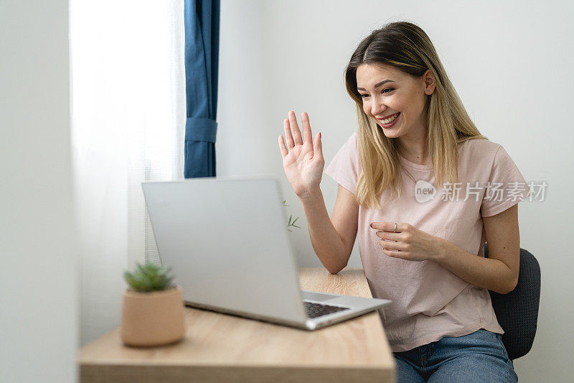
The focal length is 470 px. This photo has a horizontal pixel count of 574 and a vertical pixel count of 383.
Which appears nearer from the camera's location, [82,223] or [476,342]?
[82,223]

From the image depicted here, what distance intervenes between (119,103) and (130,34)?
20cm

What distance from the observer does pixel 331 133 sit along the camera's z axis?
1939 mm

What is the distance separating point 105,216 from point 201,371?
46 centimetres

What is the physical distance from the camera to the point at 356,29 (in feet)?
6.30

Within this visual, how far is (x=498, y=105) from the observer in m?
1.87

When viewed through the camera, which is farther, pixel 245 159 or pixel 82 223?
pixel 245 159

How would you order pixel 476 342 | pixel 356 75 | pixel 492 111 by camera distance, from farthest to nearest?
pixel 492 111, pixel 356 75, pixel 476 342

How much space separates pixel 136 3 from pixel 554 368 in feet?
6.60

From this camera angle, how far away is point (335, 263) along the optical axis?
1.38m

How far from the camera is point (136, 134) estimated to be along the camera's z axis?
1089 mm

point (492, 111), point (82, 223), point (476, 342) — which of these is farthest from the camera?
point (492, 111)

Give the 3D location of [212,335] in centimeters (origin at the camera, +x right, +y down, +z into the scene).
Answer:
(-12, 23, 74)

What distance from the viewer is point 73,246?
66cm

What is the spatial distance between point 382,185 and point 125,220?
2.33 feet

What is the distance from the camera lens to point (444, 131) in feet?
4.34

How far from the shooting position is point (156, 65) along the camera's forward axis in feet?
4.10

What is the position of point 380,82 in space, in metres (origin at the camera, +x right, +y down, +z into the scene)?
(0.25, -0.29, 1.27)

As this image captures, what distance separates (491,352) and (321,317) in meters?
0.57

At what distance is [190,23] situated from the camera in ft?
4.75

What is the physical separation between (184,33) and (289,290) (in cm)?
103

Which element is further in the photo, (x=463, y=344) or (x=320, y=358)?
(x=463, y=344)

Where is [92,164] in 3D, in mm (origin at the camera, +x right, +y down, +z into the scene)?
(-378, -53, 915)
